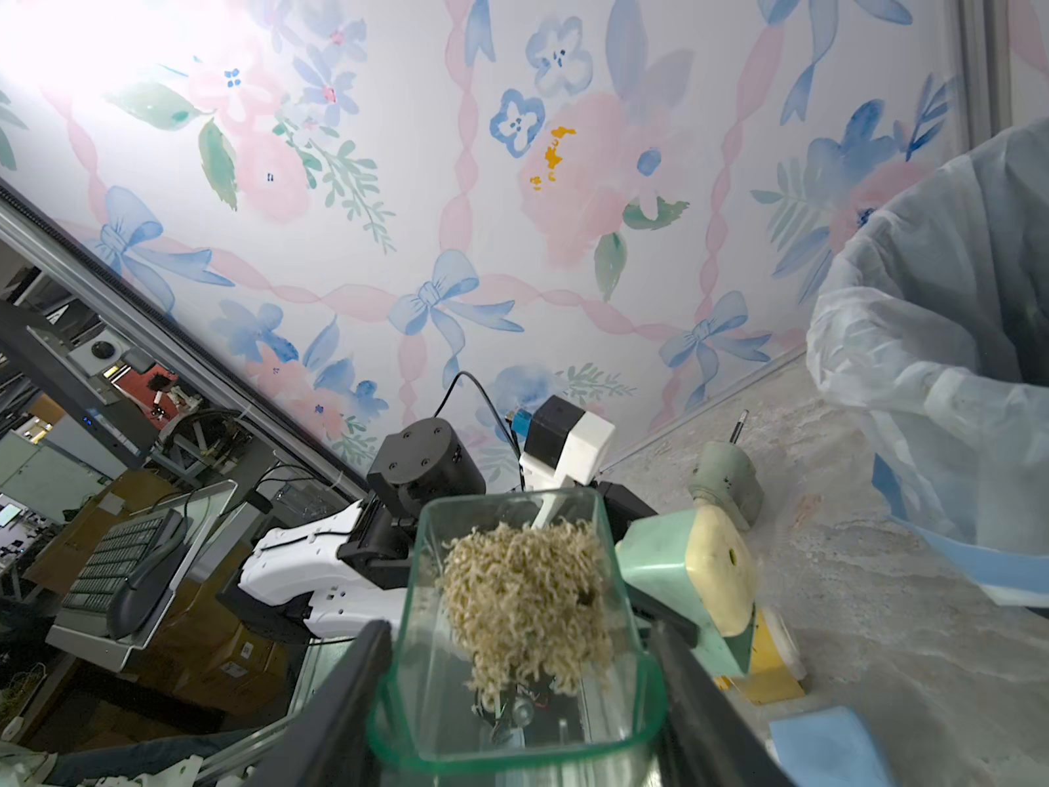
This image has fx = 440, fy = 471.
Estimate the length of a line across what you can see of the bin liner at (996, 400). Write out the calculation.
True size: about 28.1 cm
Opposite edges: (996, 137), (996, 600)
Apparent size = 600 - 137 = 463 px
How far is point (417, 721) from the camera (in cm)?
7.7
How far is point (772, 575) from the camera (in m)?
0.47
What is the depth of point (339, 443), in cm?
74.3
